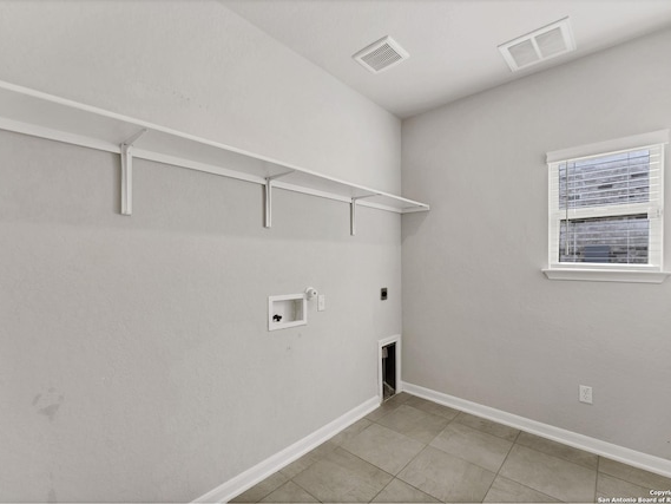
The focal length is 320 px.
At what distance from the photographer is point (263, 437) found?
6.81 ft

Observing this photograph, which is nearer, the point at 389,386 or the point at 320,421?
the point at 320,421

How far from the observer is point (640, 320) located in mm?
2267

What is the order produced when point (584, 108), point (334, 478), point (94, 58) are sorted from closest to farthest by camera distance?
point (94, 58), point (334, 478), point (584, 108)

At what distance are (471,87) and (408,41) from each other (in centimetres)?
93

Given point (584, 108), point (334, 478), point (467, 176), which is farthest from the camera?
point (467, 176)

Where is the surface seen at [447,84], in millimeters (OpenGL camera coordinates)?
(965, 1455, -2824)

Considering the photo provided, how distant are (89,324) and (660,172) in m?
3.44

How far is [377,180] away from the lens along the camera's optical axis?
10.3 ft

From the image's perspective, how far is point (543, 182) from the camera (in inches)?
104

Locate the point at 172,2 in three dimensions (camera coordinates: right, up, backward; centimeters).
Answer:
(-86, 131, -165)

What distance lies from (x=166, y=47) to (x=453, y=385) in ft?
11.3

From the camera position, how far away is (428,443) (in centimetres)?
250

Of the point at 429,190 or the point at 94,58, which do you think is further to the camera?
the point at 429,190

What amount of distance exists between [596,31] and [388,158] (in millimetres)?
1700

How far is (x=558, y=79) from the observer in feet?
8.43

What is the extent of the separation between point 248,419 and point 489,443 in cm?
186

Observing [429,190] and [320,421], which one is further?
[429,190]

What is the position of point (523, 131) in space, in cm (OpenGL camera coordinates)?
(156, 100, -274)

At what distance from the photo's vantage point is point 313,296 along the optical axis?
2.39m

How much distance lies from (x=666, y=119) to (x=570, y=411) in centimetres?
214

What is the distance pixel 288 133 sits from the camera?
89.2 inches

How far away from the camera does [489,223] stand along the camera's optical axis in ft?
9.55
